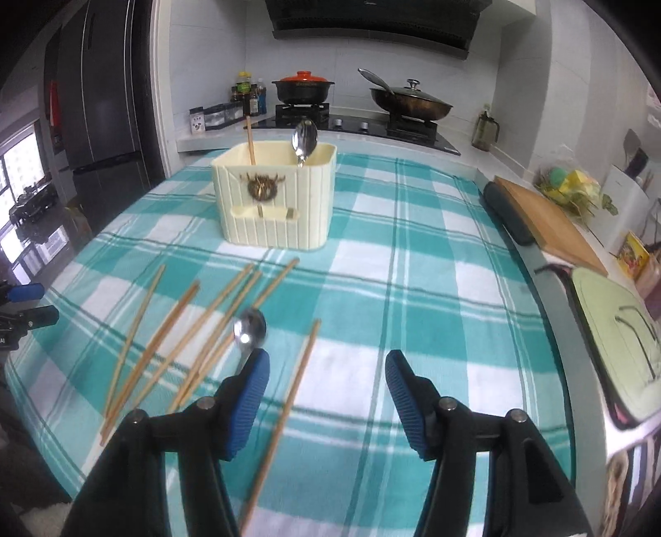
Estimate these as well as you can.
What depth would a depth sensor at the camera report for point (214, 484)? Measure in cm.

4.3 centimetres

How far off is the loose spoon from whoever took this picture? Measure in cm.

23.8 centimetres

